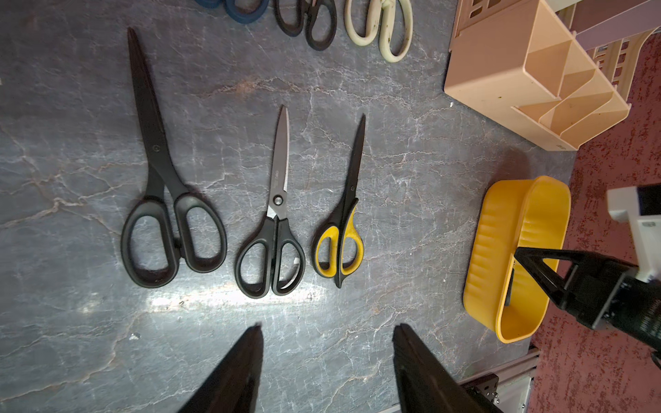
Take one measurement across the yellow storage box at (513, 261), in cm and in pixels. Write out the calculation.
Real size ≈ 22.2 cm
Opposite edges: (497, 336), (532, 180)
Apparent size = sqrt((532 - 497)^2 + (336 - 180)^2) = 160 px
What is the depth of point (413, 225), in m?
0.318
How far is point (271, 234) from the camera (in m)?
0.219
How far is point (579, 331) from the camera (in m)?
0.539
